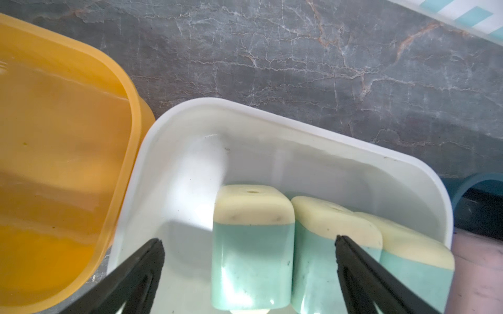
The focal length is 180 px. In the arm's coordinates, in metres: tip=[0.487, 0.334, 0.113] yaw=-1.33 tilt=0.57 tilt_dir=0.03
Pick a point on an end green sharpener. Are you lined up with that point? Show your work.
End green sharpener: pixel (252, 255)
Where the gripper would land: (246, 243)
Error right in the picture ≈ 0.004 m
Error up in the picture ≈ -0.008 m
Picture right, in the arm's axes = (cos(yaw), sin(yaw)) = (cos(-1.33), sin(-1.33)) = (0.238, -0.971)
Picture up, in the arm's axes = (-sin(yaw), cos(yaw)) = (0.971, 0.238)
Move = error right * picture right + error up * picture up = 0.004 * (0.238, -0.971) + (-0.008) * (0.971, 0.238) = (-0.007, -0.006) m
Target = tip + move = (0.487, 0.334) + (-0.007, -0.006) = (0.480, 0.328) m
Length of the move = sqrt((-0.007)^2 + (-0.006)^2) = 0.009 m
Lined up (within 0.02 m)? 0.009 < 0.02, so yes
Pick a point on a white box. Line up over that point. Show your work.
White box: pixel (245, 108)
Where the gripper would land: (246, 243)
Error right in the picture ≈ 0.001 m
Error up in the picture ≈ 0.083 m
Picture right, in the arm's axes = (cos(yaw), sin(yaw)) = (cos(-1.33), sin(-1.33)) = (0.238, -0.971)
Picture up, in the arm's axes = (-sin(yaw), cos(yaw)) = (0.971, 0.238)
Move = error right * picture right + error up * picture up = 0.001 * (0.238, -0.971) + 0.083 * (0.971, 0.238) = (0.081, 0.019) m
Target = tip + move = (0.487, 0.334) + (0.081, 0.019) = (0.568, 0.353) m
Length of the move = sqrt(0.081^2 + 0.019^2) = 0.083 m
Already lined up (within 0.02 m)? 0.083 >= 0.02, so no
